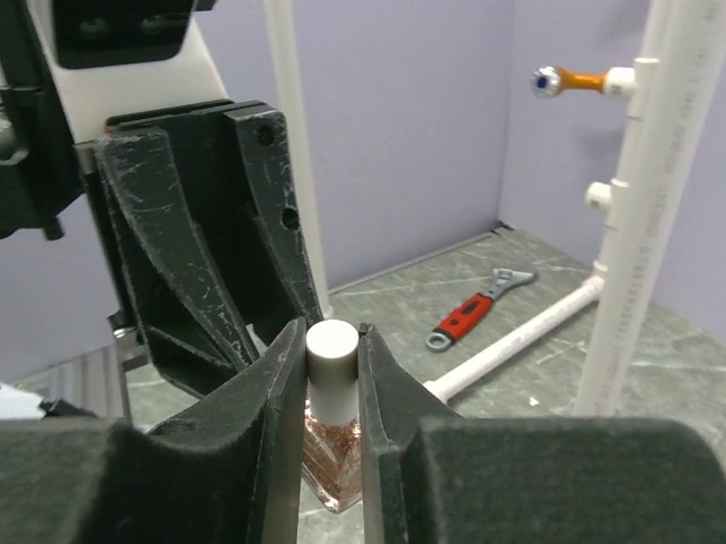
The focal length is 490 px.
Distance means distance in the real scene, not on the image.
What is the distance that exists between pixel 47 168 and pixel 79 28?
131 millimetres

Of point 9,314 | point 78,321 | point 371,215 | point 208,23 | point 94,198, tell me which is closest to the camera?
point 94,198

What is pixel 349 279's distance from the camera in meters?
0.866

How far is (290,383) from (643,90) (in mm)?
628

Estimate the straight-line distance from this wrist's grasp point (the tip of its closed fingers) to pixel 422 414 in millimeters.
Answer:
72

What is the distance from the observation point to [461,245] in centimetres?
89.1

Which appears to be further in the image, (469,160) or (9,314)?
(469,160)

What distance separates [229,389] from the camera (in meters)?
0.088

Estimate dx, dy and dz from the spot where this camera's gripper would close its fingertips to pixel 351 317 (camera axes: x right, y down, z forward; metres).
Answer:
(-0.009, 0.050, 0.586)

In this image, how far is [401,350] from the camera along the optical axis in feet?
2.190

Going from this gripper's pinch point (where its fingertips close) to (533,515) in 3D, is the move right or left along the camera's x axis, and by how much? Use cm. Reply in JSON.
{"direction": "right", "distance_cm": 1.9}

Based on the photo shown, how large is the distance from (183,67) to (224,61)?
1.575 feet

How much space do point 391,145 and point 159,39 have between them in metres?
0.643

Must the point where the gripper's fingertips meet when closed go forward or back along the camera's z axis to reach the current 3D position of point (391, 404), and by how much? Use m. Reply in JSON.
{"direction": "back", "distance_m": 0.065}

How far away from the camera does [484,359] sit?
60.3 centimetres

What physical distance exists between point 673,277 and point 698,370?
0.450 feet

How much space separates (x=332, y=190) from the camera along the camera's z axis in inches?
30.30

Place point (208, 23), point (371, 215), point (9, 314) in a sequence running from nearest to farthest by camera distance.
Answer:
point (208, 23), point (9, 314), point (371, 215)

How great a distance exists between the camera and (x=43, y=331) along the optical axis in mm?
667

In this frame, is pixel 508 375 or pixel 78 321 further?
pixel 78 321

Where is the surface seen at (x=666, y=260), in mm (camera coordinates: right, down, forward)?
(413, -16, 676)

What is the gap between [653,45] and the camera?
0.552 meters

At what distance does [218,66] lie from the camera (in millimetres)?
607

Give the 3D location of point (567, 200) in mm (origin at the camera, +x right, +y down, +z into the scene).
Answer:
(331, -117, 802)

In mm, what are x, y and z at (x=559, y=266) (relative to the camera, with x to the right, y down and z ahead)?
(317, -8, 799)

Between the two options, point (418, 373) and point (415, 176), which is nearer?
point (418, 373)

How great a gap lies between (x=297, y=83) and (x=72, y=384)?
0.507 m
